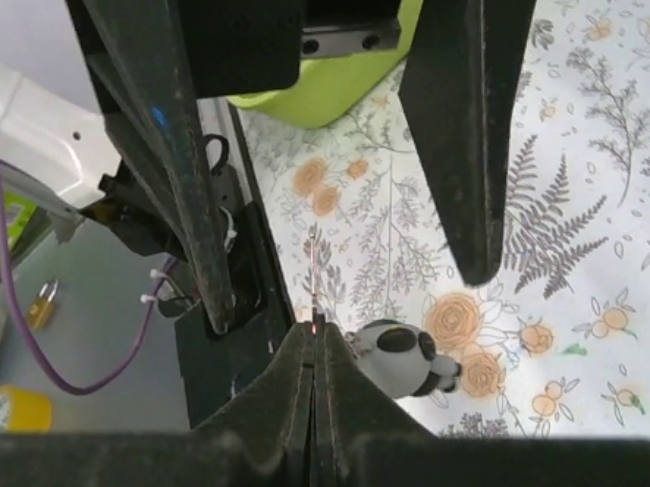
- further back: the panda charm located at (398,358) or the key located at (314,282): the key
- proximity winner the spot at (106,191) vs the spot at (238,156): the spot at (106,191)
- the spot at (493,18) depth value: 132 mm
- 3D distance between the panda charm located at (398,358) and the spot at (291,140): 430 mm
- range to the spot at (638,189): 333 mm
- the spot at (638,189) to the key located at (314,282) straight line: 241 mm
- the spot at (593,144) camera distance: 364 mm
